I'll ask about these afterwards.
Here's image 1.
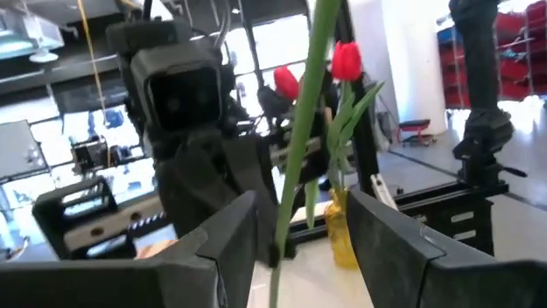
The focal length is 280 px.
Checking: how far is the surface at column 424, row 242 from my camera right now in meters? 0.06
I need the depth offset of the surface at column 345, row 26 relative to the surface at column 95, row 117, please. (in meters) -3.37
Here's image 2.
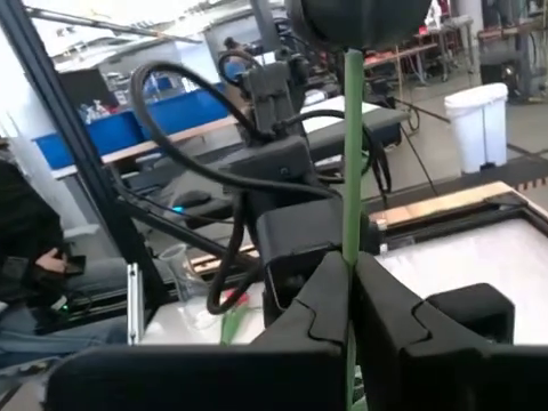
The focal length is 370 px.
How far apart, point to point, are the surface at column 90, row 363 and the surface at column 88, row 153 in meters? 0.70
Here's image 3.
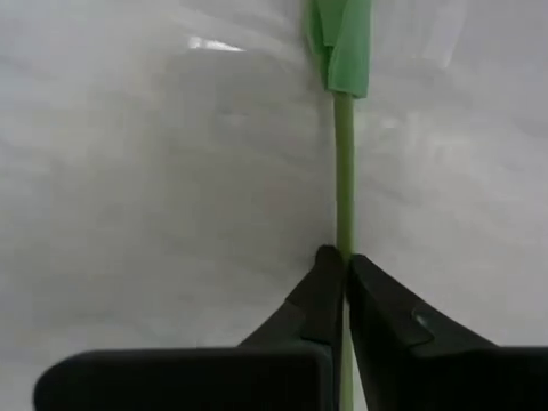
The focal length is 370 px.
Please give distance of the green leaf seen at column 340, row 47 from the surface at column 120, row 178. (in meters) 0.06
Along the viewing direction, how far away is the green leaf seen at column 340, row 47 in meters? 0.09
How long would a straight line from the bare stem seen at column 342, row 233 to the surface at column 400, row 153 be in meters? 0.03
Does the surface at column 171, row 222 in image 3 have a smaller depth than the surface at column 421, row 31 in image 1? Yep
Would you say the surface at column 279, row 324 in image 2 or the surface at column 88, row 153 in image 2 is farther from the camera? surface at column 88, row 153 in image 2
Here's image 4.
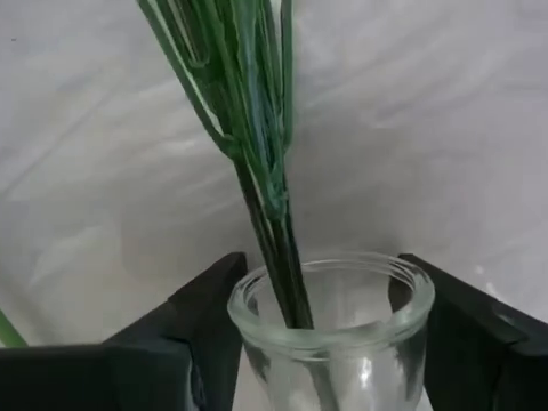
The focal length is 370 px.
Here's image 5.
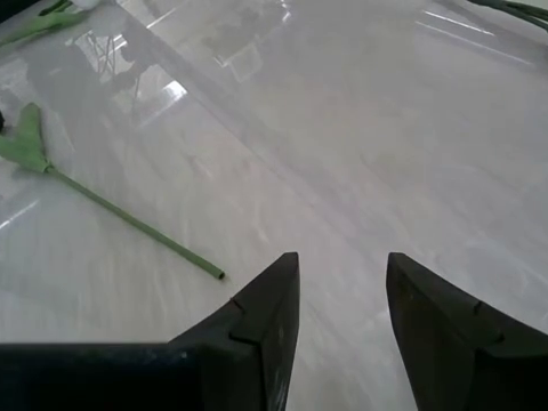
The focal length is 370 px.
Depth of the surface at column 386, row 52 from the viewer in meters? 0.24
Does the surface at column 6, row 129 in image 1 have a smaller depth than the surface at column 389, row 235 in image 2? Nope
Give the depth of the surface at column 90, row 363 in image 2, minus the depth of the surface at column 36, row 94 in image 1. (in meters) -3.79
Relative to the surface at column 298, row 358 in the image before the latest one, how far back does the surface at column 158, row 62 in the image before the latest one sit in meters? 0.03
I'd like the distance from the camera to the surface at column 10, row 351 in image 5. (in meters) 0.04
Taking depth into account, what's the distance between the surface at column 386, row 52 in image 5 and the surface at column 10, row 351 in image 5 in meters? 0.25
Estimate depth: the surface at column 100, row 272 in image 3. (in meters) 0.10
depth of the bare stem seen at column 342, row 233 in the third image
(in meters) 0.11
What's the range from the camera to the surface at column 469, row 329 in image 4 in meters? 0.07
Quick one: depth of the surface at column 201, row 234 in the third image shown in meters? 0.10
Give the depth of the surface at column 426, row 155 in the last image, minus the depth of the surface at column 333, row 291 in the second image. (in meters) 0.11
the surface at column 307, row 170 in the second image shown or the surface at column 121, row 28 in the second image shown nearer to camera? surface at column 307, row 170 in the second image shown
